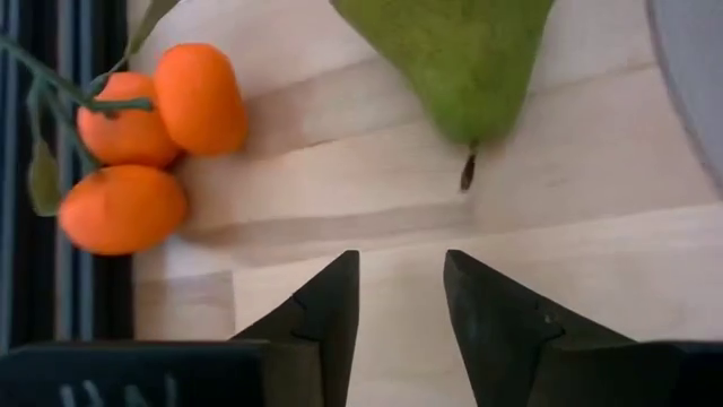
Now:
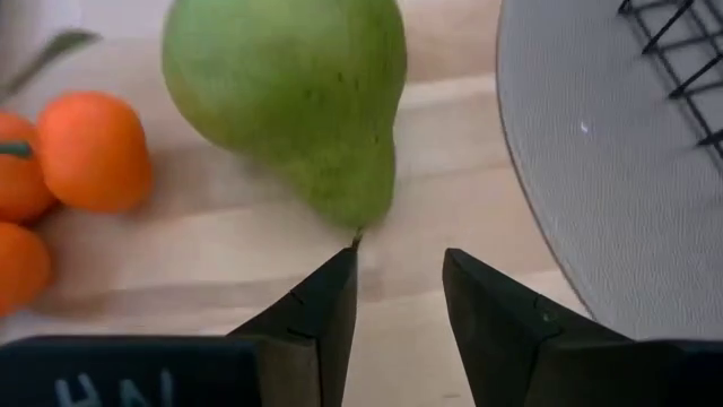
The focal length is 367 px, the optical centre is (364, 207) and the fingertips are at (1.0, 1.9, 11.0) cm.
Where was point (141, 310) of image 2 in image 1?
[256, 240]
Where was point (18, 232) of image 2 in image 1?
[158, 175]
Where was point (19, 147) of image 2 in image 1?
[142, 103]
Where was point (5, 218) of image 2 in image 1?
[147, 164]
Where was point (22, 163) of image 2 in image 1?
[151, 115]
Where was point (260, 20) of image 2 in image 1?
out of view
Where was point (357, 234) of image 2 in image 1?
[471, 158]
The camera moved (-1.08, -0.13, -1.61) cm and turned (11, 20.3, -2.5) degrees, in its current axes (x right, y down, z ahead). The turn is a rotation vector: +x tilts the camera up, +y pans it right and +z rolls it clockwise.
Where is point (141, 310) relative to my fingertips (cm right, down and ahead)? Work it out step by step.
Same point in image 1: (256, 240)
Lens distortion: small
Corrected for the turn = (256, 240) rotated by (-11, -20.3, 2.5) degrees = (78, 319)
Shift in x = 78 - 141 = -63 px
Pixels from centre = 78 - 364 = -286 px
Depth = (focal length · move right - pixels from centre · move ahead) / shift = (367 · (-1.08) - (-286) · (-1.61)) / (-63) = (-396.36 - 460.46) / (-63) = -856.82 / (-63) = 13.6 cm
Right of the camera ≈ -8.4 cm
Down from the camera ≈ 3.9 cm
From the fingertips = (right, down, depth) - fingertips = (-8.4, 3.9, 13.6) - (1.0, 1.9, 11.0) = (-9.4, 2.0, 2.6) cm
Between the fingers? no
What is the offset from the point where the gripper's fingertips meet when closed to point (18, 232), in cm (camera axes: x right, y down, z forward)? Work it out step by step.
Same point in image 1: (158, 175)
Lens distortion: small
Corrected for the turn = (158, 175) rotated by (-11, -20.3, 2.5) degrees = (-66, 232)
Shift in x = -66 - 18 = -84 px
Pixels from centre = -66 - 364 = -430 px
Depth = (focal length · move right - pixels from centre · move ahead) / shift = (367 · (-1.08) - (-430) · (-1.61)) / (-84) = (-396.36 - 692.3) / (-84) = -1088.66 / (-84) = 13.0 cm
Right of the camera = (x - centre x) · depth / focal length = (18 - 364) · 13.0 / 367 = -12.3 cm
Down from the camera = (y - centre y) · depth / focal length = (232 - 207) · 13.0 / 367 = 0.9 cm
From the fingertips = (right, down, depth) - fingertips = (-12.3, 0.9, 13.0) - (1.0, 1.9, 11.0) = (-13.3, -1.0, 2.0) cm
Between the fingers? no
